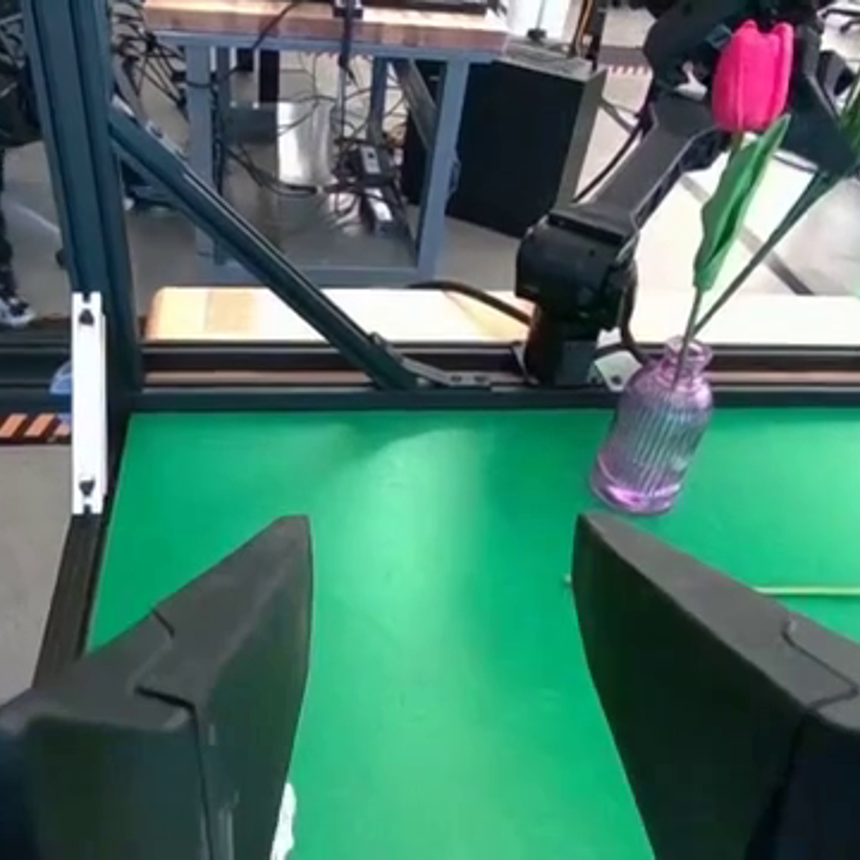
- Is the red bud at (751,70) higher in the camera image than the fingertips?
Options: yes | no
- yes
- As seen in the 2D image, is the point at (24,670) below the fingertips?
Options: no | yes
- yes
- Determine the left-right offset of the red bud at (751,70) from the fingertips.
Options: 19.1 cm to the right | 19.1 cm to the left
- 19.1 cm to the right
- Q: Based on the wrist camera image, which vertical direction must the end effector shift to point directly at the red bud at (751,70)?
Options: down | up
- up
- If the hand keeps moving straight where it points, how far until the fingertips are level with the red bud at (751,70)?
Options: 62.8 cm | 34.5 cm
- 34.5 cm
